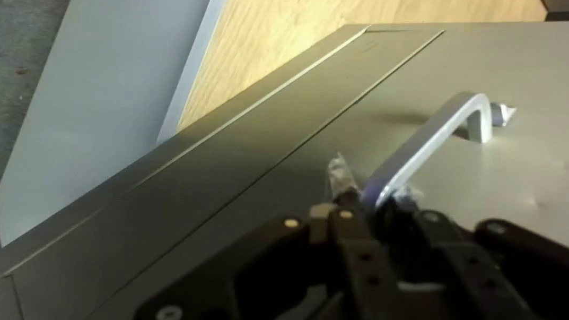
(1) How far does the camera sit from the point at (504,42)?
Solution: 271 mm.
(2) Measure the handle bar at (431,137) to the point at (562,90), straight line.
Solution: 107 mm.
(3) Give me the depth of the handle bar at (431,137).
Solution: 162 mm.
(4) Quick one: depth of the point at (472,11)?
Solution: 559 mm.
(5) Which is closer to where the photo was taken from, the point at (441,69) or the point at (40,30)?
Solution: The point at (441,69).
(6) Taking depth into account, what's the distance between the point at (472,11) and the point at (441,69)?
Solution: 364 mm.
